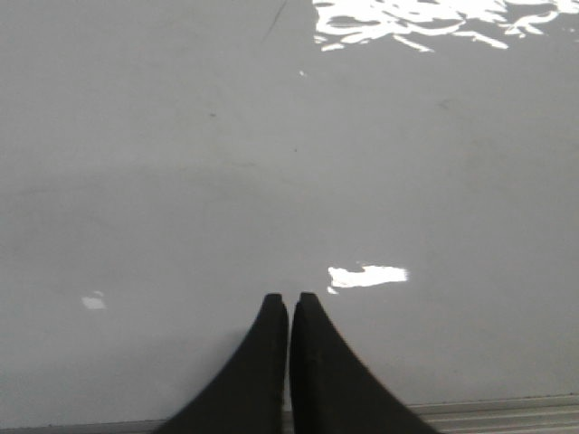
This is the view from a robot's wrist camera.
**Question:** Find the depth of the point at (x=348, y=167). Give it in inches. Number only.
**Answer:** 6.0

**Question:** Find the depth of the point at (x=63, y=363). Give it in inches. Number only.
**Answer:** 5.8

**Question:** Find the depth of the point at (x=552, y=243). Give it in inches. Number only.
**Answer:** 5.8

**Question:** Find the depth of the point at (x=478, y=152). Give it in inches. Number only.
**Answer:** 6.0

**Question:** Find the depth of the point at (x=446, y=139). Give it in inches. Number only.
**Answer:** 6.0

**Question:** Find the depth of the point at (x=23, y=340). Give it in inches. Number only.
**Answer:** 5.9

